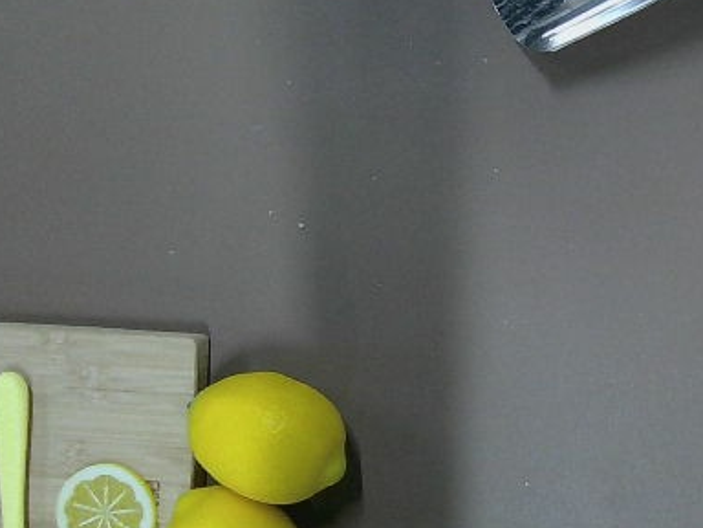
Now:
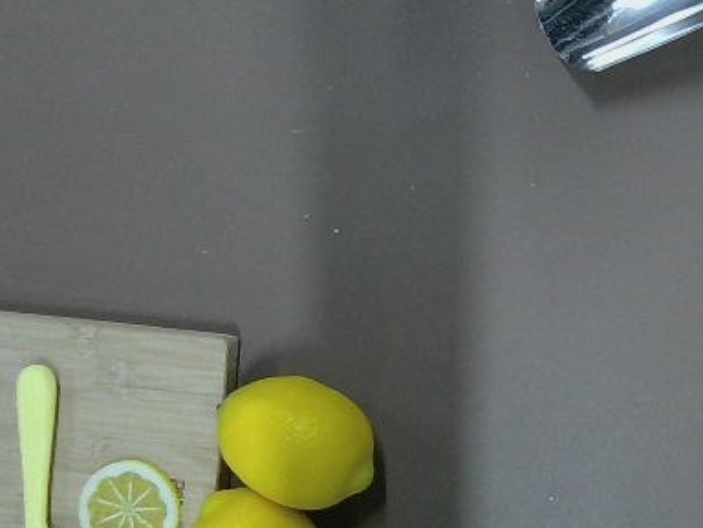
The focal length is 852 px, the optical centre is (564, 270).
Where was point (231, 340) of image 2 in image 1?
[201, 339]
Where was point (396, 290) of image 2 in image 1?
[363, 282]
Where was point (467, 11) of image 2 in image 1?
out of view
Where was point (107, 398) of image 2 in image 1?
[79, 402]
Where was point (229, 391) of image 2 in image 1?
[200, 389]
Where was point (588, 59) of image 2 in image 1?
[544, 40]
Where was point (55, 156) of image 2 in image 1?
[19, 163]
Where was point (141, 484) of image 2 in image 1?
[117, 487]
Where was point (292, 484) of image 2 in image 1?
[264, 480]
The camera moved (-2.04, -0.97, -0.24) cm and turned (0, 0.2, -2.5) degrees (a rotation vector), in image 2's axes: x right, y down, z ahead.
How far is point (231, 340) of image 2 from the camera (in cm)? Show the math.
Match in image 1: (201, 339)
Lens distortion: small
Without the rotation = (201, 339) rotated by (0, -0.2, 2.5) degrees = (195, 323)
Parallax in x = 195 - 231 = -36 px
Pixels from centre = 195 - 564 = -369 px
Depth = (focal length * move right - pixels from centre * move ahead) / parallax = (852 * (-2.04) - (-369) * (-0.24)) / (-36) = (-1738.08 - 88.56) / (-36) = -1826.64 / (-36) = 50.7 cm
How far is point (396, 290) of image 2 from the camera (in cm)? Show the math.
Match in image 1: (363, 282)
Lens distortion: small
Without the rotation = (363, 282) rotated by (0, -0.2, 2.5) degrees = (360, 273)
Parallax in x = 360 - 396 = -36 px
Pixels from centre = 360 - 564 = -204 px
Depth = (focal length * move right - pixels from centre * move ahead) / parallax = (852 * (-2.04) - (-204) * (-0.24)) / (-36) = (-1738.08 - 48.96) / (-36) = -1787.04 / (-36) = 49.6 cm
